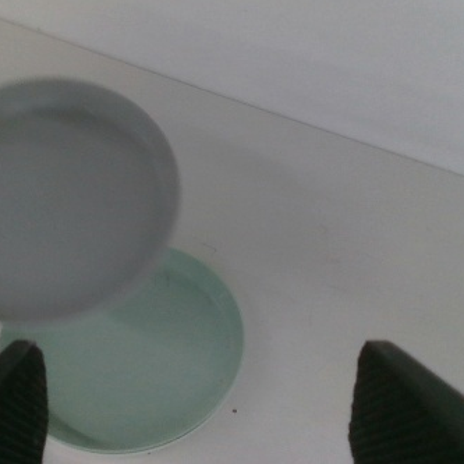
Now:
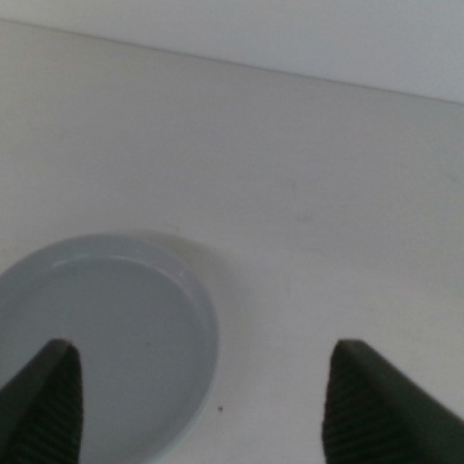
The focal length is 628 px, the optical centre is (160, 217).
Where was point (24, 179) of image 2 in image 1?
hidden
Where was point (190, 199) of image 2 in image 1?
[230, 226]
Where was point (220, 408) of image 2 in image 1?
[234, 411]
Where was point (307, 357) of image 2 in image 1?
[320, 380]
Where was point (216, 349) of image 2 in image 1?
[238, 357]
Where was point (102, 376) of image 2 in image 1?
[130, 365]
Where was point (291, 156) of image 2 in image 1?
[329, 204]
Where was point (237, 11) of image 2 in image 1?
[298, 69]
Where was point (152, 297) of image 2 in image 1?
[185, 304]
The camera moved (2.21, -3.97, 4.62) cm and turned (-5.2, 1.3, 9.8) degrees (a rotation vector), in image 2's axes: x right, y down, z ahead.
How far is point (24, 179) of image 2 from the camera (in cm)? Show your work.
Same point in image 1: hidden, so can't triangulate
Depth by eye ≈ 57.0 cm
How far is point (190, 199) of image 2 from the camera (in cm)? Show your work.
Same point in image 1: (230, 226)
Lens distortion: small
Corrected for the turn = (230, 226) rotated by (5.2, -1.3, -9.8) degrees = (212, 158)
Shift in y = 158 − 199 = -41 px
Pixels from centre = 158 − 217 = -59 px
Depth = (focal length × move down − pixels from centre × move ahead) ÷ shift = (628 × (-3.97) − (-59) × 4.62) ÷ (-41) = (-2493.16 − (-272.58)) ÷ (-41) = -2220.58 ÷ (-41) = 54.2 cm
